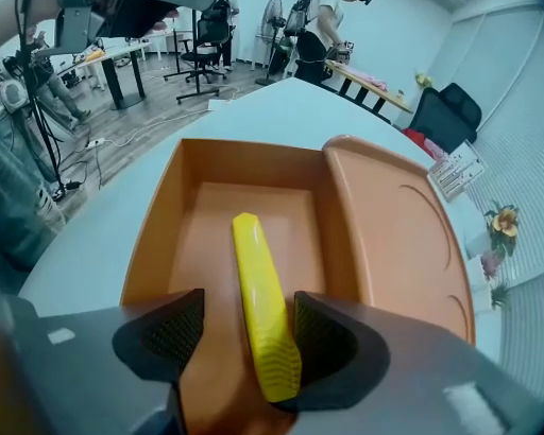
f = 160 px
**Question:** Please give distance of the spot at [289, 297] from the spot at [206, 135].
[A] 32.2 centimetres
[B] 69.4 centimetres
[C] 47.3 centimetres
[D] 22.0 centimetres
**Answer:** D

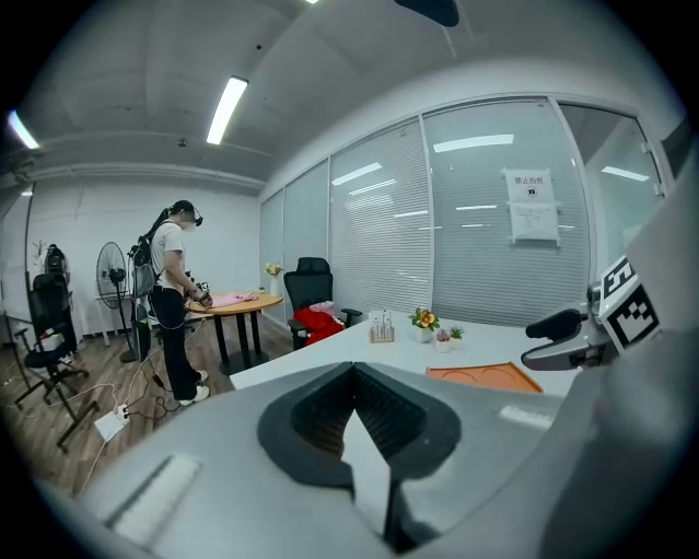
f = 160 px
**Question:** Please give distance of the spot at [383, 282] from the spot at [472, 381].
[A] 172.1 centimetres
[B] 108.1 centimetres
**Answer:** B

